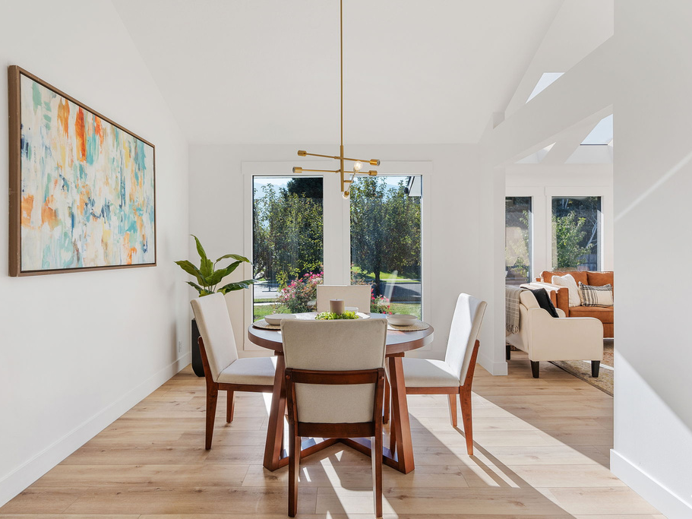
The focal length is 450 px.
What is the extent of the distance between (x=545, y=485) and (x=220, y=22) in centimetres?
379

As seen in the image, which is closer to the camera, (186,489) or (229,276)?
(186,489)

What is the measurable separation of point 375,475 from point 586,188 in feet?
21.2

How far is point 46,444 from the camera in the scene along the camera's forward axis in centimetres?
247

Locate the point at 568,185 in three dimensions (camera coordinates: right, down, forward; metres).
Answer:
(3.41, -1.13, 7.04)

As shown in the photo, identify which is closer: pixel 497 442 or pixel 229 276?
pixel 497 442

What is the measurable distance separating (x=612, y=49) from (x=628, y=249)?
111 cm

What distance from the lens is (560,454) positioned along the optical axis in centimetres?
267

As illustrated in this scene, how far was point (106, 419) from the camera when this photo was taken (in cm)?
308

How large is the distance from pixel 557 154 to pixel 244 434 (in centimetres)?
534

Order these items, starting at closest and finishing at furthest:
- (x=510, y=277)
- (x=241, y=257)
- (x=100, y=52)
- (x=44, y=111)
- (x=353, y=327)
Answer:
1. (x=353, y=327)
2. (x=44, y=111)
3. (x=100, y=52)
4. (x=241, y=257)
5. (x=510, y=277)

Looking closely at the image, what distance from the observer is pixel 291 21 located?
11.6ft

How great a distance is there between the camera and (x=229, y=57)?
3.82m

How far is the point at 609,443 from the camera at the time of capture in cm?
283

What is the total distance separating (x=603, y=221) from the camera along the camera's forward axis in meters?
7.00

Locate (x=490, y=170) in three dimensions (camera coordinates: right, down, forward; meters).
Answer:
(1.42, -0.88, 4.51)

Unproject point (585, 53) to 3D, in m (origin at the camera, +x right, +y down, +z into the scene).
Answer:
(2.10, -1.81, 4.04)

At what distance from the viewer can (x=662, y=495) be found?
6.88 feet

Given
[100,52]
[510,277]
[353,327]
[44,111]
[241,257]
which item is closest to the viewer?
[353,327]

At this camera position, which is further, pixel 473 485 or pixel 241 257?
pixel 241 257

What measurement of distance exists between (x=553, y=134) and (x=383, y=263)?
225cm

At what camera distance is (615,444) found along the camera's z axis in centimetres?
248

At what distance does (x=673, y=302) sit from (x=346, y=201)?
333 centimetres
